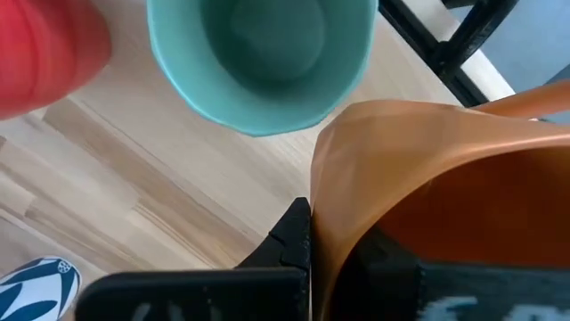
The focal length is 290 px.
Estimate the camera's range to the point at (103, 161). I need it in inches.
11.6 in.

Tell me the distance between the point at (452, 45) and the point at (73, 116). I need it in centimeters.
34.3 cm.

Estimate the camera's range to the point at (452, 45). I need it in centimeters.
21.7 cm.

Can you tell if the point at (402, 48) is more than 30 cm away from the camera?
No.

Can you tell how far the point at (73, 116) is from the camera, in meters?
0.278 m.

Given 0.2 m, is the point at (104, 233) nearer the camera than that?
No.

